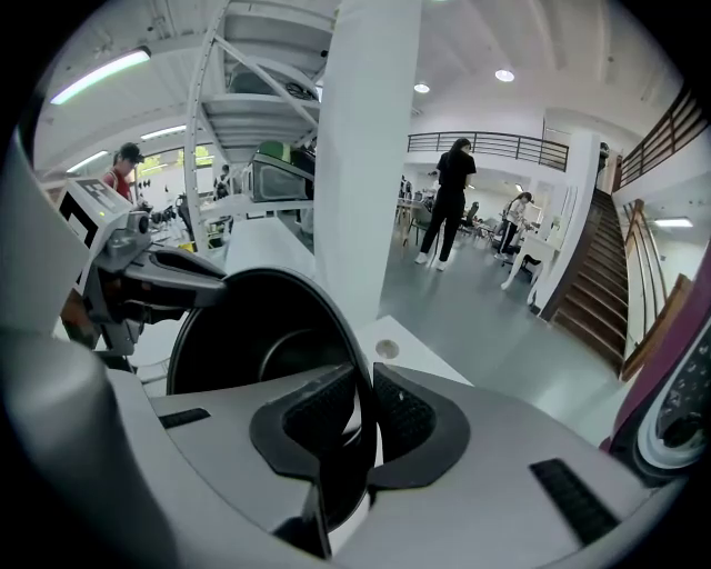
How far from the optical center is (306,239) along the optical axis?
2.558 metres

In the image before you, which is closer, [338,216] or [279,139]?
[338,216]

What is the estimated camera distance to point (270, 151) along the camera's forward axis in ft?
1.597

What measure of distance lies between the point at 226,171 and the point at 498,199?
265.19 inches

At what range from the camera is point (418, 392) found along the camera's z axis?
6.7 cm

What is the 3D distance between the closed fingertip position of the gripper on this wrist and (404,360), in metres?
0.303

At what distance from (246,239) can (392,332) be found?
1.602 m

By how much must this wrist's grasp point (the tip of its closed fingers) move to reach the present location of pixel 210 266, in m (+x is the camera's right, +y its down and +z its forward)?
(-0.159, -0.071, 0.038)

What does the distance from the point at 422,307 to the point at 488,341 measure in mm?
640

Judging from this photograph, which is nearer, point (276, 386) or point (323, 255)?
point (276, 386)

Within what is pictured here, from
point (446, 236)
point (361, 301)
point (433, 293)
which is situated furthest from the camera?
point (446, 236)

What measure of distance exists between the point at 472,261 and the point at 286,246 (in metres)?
2.834

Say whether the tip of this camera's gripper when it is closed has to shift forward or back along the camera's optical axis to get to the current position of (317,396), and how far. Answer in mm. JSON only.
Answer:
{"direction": "back", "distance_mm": 37}

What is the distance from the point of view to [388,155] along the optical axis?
48.0cm

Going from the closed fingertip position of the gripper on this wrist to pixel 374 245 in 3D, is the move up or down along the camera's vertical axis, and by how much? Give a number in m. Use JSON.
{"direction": "up", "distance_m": 0.202}

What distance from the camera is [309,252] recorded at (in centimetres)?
124.6

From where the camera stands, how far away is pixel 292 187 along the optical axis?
59.2 cm

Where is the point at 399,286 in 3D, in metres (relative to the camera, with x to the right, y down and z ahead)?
(0.388, 0.033, 1.776)

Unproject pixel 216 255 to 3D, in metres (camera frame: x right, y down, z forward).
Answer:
(-1.128, -0.215, 1.033)

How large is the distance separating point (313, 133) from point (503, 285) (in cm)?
253.9

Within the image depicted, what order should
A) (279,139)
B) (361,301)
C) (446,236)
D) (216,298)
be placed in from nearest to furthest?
(216,298) → (361,301) → (279,139) → (446,236)

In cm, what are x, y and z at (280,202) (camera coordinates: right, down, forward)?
(-32.7, -31.8, 58.6)

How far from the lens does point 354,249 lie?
1.992 feet

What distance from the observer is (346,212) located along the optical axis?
0.518 meters

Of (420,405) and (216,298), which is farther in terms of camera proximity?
(216,298)

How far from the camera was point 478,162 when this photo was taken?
399.5cm

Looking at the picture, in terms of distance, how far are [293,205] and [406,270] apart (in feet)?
5.567
